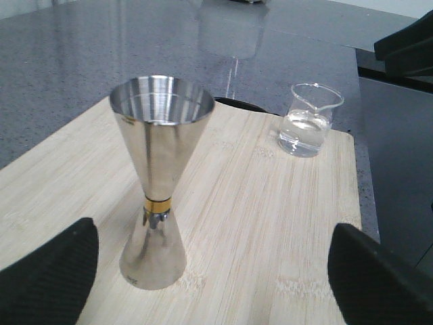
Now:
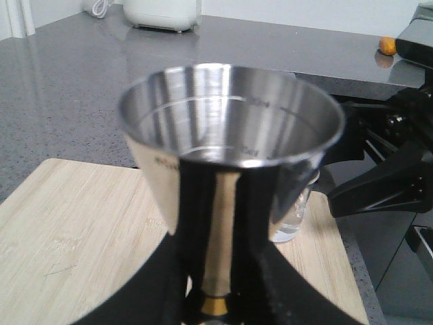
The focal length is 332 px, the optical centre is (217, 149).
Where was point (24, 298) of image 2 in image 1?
[118, 149]
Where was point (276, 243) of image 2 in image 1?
[299, 155]
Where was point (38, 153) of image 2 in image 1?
[127, 77]
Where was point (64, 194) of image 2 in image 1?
hidden
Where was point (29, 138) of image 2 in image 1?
[120, 66]
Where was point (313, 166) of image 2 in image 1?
moved
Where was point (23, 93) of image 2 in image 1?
[116, 36]
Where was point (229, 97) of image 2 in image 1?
moved
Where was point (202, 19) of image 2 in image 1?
out of view
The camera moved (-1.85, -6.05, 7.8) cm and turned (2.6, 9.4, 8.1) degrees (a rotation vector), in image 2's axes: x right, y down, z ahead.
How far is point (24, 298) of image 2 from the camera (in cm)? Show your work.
Same point in image 1: (118, 149)
Lens distortion: small
Without the rotation = (118, 149) rotated by (-2.6, -9.4, -8.1) degrees = (57, 183)
Parallax in y = 183 - 298 = -115 px
Pixels from centre = 183 - 149 = 34 px
Depth = (focal length * move down - pixels from centre * move ahead) / parallax = (332 * (-6.05) - 34 * 7.8) / (-115) = (-2008.6 - 265.2) / (-115) = -2273.8 / (-115) = 19.8 cm
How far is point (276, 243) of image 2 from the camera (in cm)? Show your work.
Same point in image 1: (299, 155)
Lens distortion: small
Without the rotation = (299, 155) rotated by (-2.6, -9.4, -8.1) degrees = (244, 162)
Parallax in y = 162 - 243 = -81 px
Pixels from centre = 162 - 149 = 13 px
Depth = (focal length * move down - pixels from centre * move ahead) / parallax = (332 * (-6.05) - 13 * 7.8) / (-81) = (-2008.6 - 101.4) / (-81) = -2110 / (-81) = 26.0 cm
